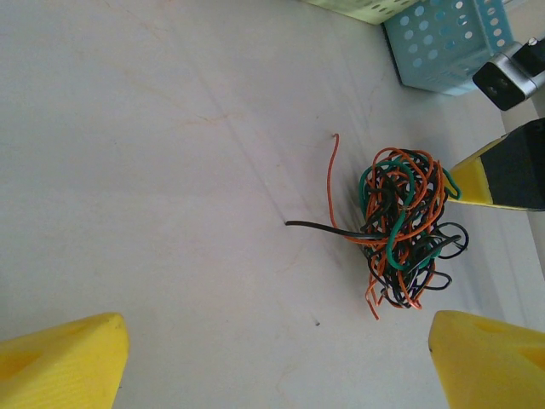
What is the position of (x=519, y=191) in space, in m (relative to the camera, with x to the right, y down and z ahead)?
(0.173, -0.009, 0.233)

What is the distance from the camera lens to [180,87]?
164 mm

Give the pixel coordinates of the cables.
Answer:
(404, 226)

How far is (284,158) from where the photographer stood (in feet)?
0.67

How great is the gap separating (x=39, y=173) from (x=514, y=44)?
12.17 inches

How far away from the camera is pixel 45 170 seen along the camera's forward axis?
0.385 feet

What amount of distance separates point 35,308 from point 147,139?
0.252ft

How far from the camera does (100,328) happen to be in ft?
0.27

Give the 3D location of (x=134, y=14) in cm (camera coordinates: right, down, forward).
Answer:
(-6.5, -8.9, 15.6)

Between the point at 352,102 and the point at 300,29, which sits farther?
the point at 352,102

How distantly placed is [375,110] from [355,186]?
9.3 centimetres

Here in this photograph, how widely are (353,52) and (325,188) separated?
0.494 feet

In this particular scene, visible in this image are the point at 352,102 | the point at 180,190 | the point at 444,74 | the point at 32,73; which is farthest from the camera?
the point at 444,74

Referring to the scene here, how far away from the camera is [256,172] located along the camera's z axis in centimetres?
18.6

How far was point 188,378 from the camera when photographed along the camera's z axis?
0.14 metres

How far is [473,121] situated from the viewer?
536 millimetres

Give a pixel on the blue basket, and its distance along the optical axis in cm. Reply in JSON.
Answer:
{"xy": [447, 37], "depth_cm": 31.0}

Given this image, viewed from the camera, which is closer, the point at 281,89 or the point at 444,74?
the point at 281,89

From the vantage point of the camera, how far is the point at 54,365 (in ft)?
0.22
